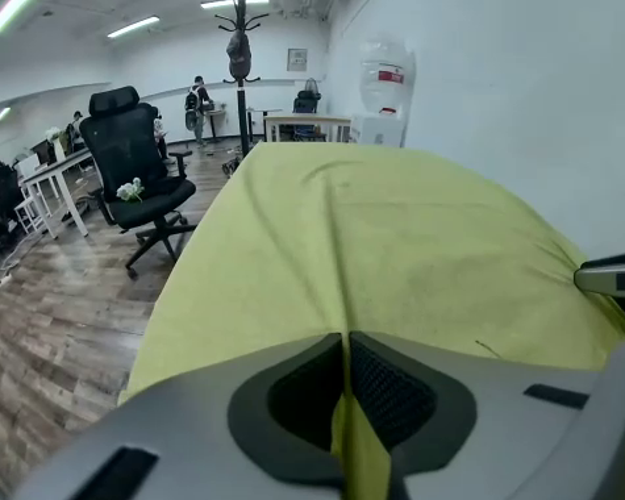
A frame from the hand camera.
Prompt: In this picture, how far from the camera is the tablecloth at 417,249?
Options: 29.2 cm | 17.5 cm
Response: 17.5 cm

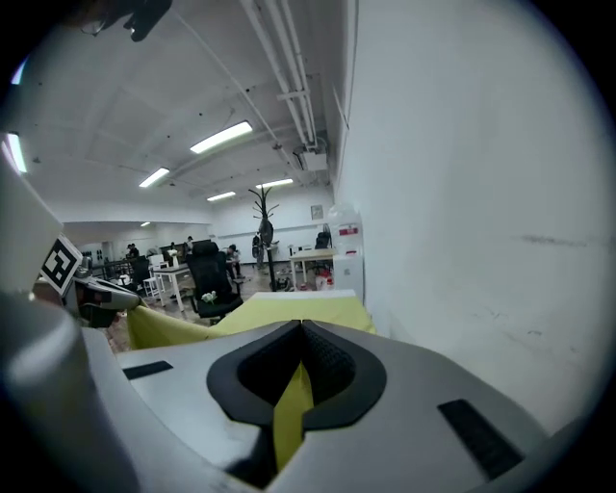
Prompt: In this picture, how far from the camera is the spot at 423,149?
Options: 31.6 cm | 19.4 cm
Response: 31.6 cm

